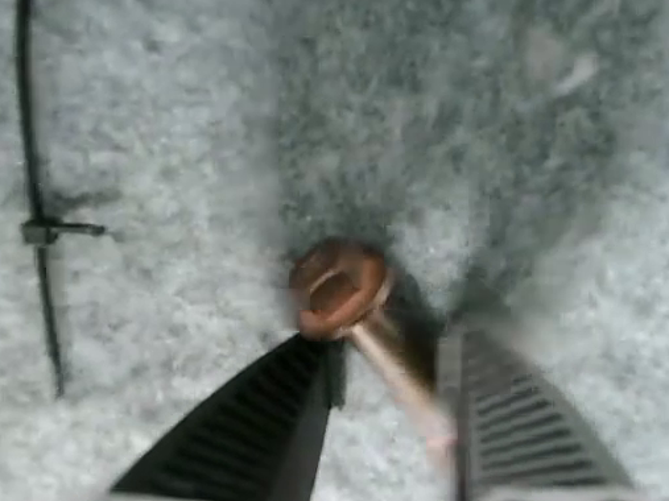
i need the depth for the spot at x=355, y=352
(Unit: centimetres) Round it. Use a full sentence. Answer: Measured from the camera, the spot at x=355, y=352 is 12 cm away.
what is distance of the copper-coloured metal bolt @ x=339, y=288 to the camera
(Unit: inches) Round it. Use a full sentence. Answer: The copper-coloured metal bolt @ x=339, y=288 sits 4 in from the camera.
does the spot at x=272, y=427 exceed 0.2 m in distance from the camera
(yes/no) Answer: no
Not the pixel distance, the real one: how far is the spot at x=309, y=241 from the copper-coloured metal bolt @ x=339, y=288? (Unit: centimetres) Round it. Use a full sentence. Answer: The straight-line distance between the spot at x=309, y=241 and the copper-coloured metal bolt @ x=339, y=288 is 1 cm.
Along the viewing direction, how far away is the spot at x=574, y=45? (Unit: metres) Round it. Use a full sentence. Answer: The spot at x=574, y=45 appears at a camera distance of 0.10 m.
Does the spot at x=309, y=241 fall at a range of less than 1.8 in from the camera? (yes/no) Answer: no
